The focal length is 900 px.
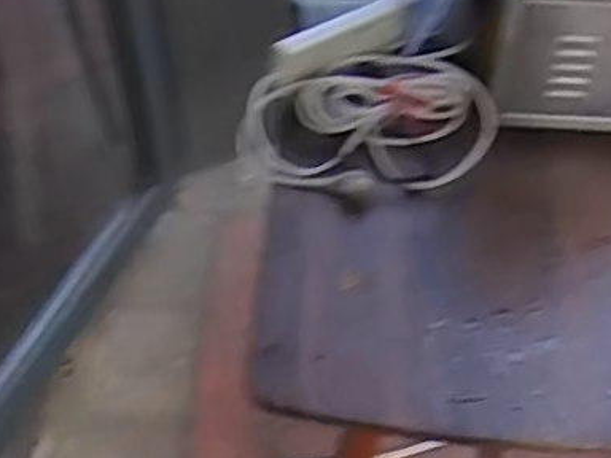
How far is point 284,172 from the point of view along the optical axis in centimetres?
114.7

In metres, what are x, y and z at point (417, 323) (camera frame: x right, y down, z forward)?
(0.120, 0.102, 0.974)

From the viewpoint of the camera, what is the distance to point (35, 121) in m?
1.865

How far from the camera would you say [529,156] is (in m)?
1.124

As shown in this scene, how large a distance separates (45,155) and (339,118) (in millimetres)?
949

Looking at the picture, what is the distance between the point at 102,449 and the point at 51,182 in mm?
587

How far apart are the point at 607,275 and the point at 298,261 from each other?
339mm

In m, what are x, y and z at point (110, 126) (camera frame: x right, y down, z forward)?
(-0.454, -0.239, 2.081)

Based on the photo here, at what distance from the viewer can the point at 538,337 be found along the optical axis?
0.944 meters

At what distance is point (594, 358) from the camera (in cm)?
93.3

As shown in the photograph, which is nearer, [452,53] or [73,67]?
[452,53]

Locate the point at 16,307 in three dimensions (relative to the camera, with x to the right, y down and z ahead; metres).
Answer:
(-0.622, 0.169, 1.897)

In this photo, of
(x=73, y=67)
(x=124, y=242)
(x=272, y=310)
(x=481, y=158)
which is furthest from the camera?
(x=73, y=67)

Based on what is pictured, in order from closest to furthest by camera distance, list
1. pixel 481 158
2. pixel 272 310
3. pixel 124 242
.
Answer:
pixel 272 310 < pixel 481 158 < pixel 124 242

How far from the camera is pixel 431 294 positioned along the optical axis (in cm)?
99.2

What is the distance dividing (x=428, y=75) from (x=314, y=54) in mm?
148

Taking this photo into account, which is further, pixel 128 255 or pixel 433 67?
pixel 128 255

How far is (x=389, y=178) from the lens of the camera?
112.0cm

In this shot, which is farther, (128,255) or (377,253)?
(128,255)

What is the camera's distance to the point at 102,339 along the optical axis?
5.950ft

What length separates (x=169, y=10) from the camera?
1830 millimetres

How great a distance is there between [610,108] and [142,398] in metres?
1.057

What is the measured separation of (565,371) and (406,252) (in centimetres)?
22.0
